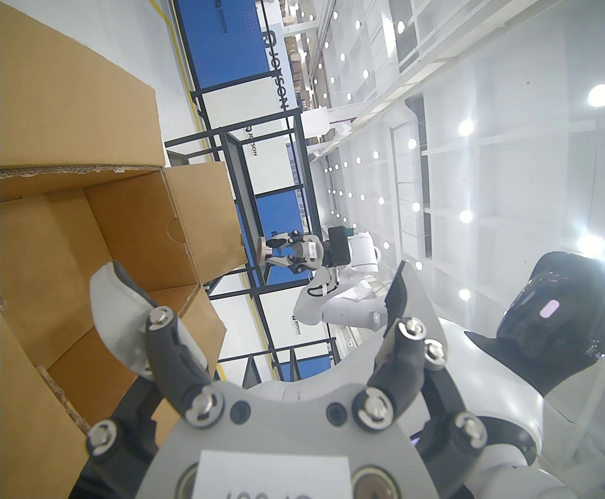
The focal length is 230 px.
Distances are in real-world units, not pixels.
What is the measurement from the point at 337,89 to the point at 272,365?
7337mm

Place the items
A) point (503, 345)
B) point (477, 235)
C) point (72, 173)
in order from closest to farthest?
point (72, 173) → point (503, 345) → point (477, 235)

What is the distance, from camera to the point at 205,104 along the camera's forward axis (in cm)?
273.2

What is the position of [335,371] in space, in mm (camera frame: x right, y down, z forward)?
(105, 268, 508)

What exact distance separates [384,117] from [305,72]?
2572mm

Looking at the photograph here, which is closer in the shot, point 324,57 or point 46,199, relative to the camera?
point 46,199

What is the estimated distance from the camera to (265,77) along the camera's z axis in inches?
104.67

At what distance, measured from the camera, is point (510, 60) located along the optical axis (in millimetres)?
3302

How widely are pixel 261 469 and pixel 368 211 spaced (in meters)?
7.717

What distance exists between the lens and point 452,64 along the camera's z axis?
13.603 feet

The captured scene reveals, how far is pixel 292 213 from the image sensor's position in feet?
10.408

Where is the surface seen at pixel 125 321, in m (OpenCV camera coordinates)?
(-0.064, 0.026, 0.086)

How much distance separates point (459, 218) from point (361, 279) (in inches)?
219.90

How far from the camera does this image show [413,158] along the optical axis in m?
5.536

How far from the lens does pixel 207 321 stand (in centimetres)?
43.2

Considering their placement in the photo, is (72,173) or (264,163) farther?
(264,163)

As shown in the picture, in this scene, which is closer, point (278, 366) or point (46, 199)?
point (46, 199)

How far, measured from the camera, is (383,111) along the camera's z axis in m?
5.915

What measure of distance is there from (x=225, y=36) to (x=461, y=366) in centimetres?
357.1

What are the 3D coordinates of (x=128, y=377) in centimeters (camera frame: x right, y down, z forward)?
(-18.0, 13.9, 24.3)

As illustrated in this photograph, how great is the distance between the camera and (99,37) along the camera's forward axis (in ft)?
4.132

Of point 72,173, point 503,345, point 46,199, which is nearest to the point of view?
point 72,173

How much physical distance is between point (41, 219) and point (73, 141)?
0.618 feet
